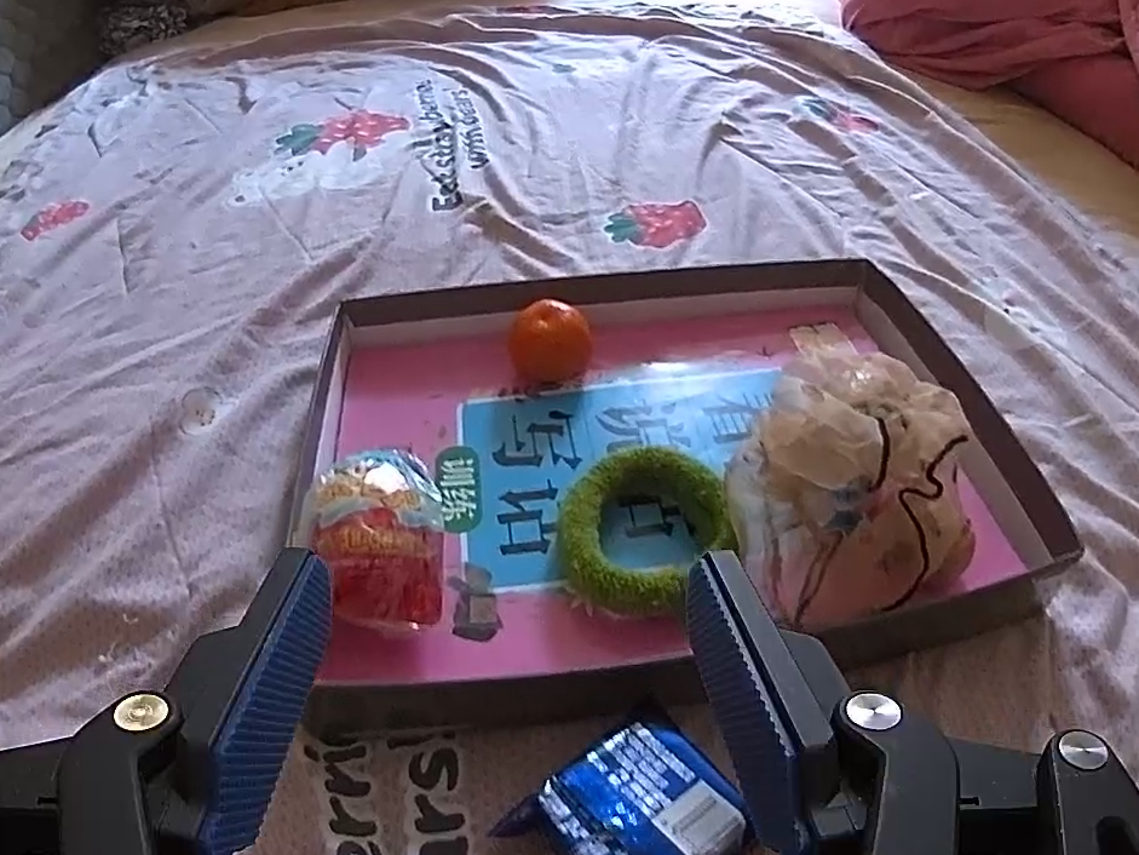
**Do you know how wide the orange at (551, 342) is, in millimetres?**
41 millimetres.

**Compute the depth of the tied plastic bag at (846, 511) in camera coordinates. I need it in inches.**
9.1 inches.

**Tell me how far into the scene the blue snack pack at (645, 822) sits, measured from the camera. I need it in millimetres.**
178 millimetres.

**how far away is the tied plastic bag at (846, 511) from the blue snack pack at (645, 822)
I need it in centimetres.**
12.1 centimetres.

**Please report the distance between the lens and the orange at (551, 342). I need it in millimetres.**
359 millimetres.

